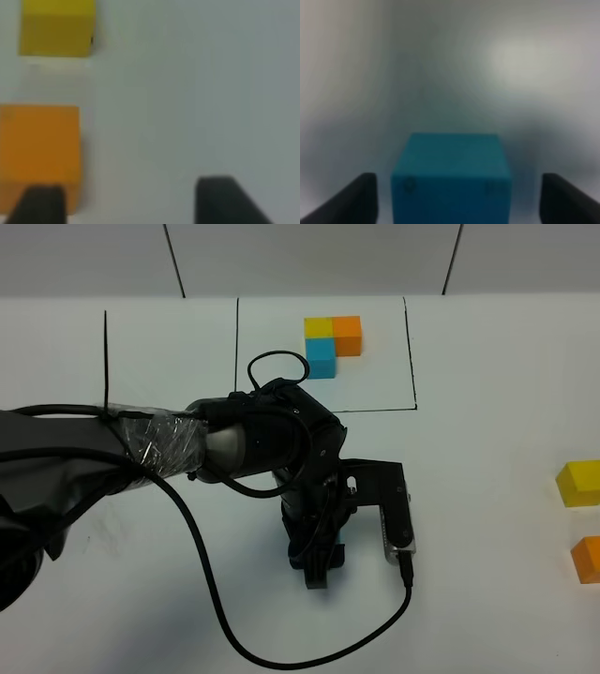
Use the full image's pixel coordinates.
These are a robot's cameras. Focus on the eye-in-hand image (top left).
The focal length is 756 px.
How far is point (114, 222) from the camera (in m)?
0.375
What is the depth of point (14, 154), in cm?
35.0
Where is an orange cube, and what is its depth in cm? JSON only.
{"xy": [36, 156], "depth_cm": 35.2}
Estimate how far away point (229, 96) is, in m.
0.434
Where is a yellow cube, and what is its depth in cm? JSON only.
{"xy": [56, 6], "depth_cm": 40.4}
